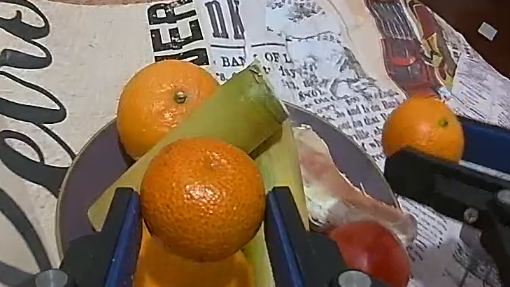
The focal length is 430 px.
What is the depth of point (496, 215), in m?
0.098
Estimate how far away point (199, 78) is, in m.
0.243
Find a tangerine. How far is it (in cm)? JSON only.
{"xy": [163, 92], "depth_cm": 23.1}
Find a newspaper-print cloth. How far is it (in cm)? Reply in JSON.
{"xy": [8, 12], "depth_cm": 33.0}
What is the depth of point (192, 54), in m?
0.333
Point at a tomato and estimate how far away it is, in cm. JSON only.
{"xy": [369, 246], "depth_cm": 17.5}
